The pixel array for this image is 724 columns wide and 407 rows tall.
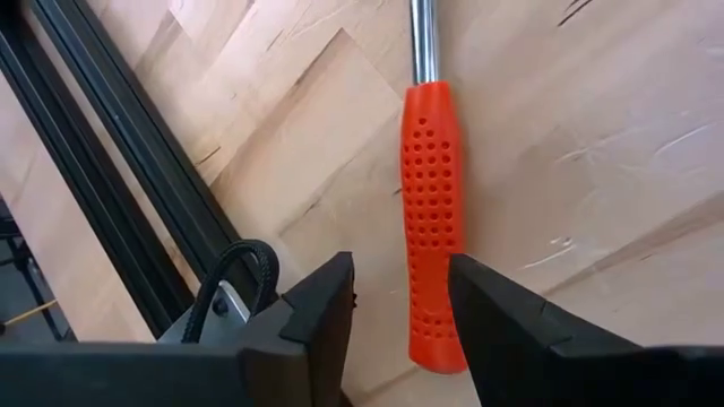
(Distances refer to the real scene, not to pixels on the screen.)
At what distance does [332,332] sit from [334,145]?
0.099 metres

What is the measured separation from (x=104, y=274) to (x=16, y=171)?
0.118 m

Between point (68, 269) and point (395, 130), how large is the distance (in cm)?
26.0

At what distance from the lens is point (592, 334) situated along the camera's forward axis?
0.200ft

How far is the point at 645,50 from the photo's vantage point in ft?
0.368

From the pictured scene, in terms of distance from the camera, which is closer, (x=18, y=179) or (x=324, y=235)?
(x=324, y=235)

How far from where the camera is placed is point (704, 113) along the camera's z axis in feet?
0.355

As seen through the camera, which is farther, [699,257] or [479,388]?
[699,257]

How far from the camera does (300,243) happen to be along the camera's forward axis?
0.173 metres

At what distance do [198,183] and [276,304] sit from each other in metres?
0.139

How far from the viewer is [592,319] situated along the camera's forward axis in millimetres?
126

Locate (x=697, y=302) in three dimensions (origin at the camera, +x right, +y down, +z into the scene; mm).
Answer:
(104, 30, 113)

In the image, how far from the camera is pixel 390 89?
14.8cm

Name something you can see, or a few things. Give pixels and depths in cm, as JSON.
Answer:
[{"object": "orange tool handle", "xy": [436, 215], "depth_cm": 13.1}]

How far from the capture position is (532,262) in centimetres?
13.2

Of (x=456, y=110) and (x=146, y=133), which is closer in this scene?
(x=456, y=110)

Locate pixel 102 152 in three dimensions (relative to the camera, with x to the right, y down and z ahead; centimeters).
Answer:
(-16.1, -3.4, 22.3)

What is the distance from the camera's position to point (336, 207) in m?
0.163
